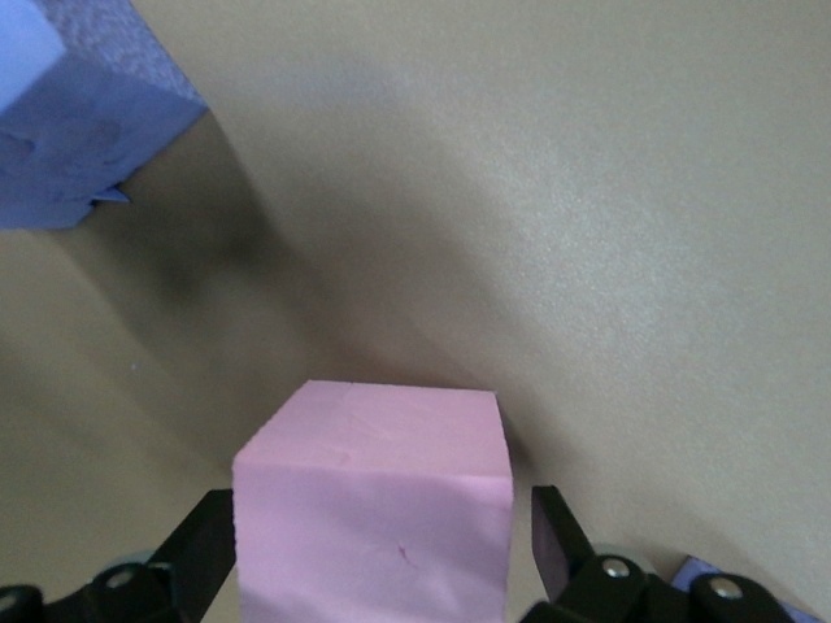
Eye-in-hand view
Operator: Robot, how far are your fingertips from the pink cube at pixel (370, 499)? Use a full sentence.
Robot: The pink cube at pixel (370, 499) is located 0.061 meters from the end effector's fingertips.
